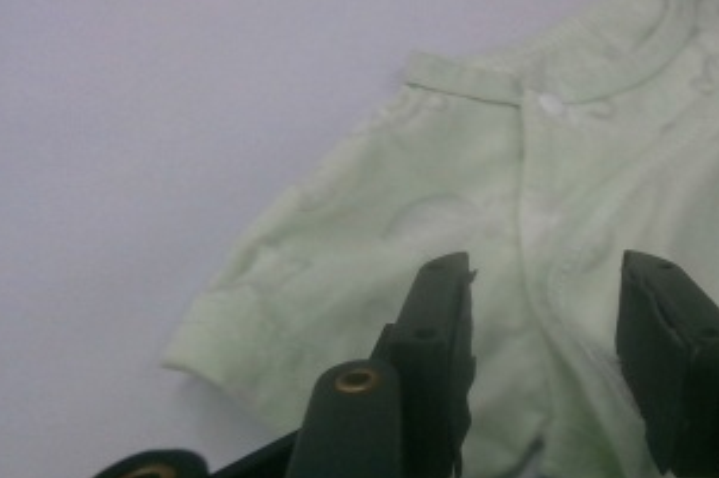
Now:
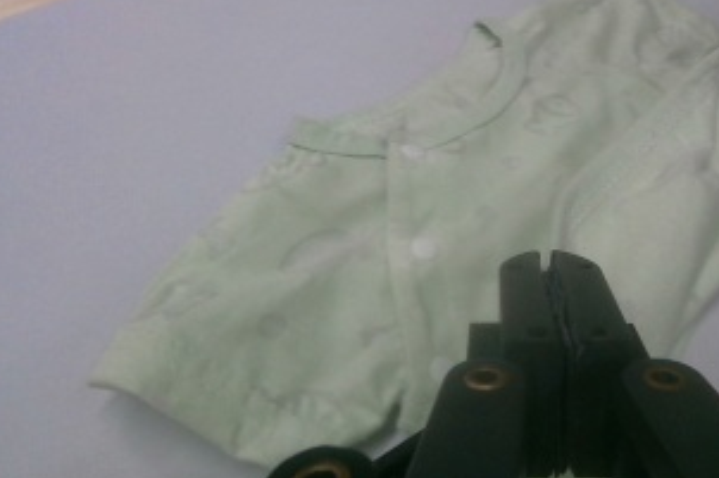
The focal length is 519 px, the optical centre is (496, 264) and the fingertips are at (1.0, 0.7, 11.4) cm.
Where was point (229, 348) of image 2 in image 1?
[327, 337]
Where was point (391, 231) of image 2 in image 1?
[526, 202]
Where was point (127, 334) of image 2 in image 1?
[207, 306]
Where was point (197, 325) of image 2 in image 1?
[291, 305]
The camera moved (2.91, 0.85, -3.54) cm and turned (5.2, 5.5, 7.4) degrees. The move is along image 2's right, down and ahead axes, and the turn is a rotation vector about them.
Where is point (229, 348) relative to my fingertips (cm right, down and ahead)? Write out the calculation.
Same point in image 1: (327, 337)
Lens distortion: small
Without the rotation = (327, 337) rotated by (-5.2, -5.5, -7.4) degrees = (281, 415)
Parallax in y = 415 - 348 = 67 px
Pixels from centre = 415 - 264 = 151 px
Depth = (focal length · move down - pixels from centre · move ahead) / parallax = (519 · 0.85 - 151 · (-3.54)) / 67 = (441.15 - (-534.54)) / 67 = 975.69 / 67 = 14.6 cm
Right of the camera = (x - centre x) · depth / focal length = (229 - 496) · 14.6 / 519 = -7.5 cm
Down from the camera = (y - centre y) · depth / focal length = (348 - 264) · 14.6 / 519 = 2.4 cm
Offset = (right, down, depth) - fingertips = (-7.5, 2.4, 14.6) - (1.0, 0.7, 11.4) = (-8.5, 1.7, 3.2) cm
Between the fingers? no
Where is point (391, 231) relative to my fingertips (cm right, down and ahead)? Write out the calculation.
Same point in image 1: (526, 202)
Lens distortion: small
Without the rotation = (526, 202) rotated by (-5.2, -5.5, -7.4) degrees = (471, 249)
Parallax in x = 471 - 391 = 80 px
Pixels from centre = 471 - 496 = -25 px
Depth = (focal length · move right - pixels from centre · move ahead) / parallax = (519 · 2.91 - (-25) · (-3.54)) / 80 = (1510.29 - 88.5) / 80 = 1421.79 / 80 = 17.8 cm
Right of the camera = (x - centre x) · depth / focal length = (391 - 496) · 17.8 / 519 = -3.6 cm
Down from the camera = (y - centre y) · depth / focal length = (231 - 264) · 17.8 / 519 = -1.1 cm
Offset = (right, down, depth) - fingertips = (-3.6, -1.1, 17.8) - (1.0, 0.7, 11.4) = (-4.6, -1.8, 6.4) cm
Between the fingers? no
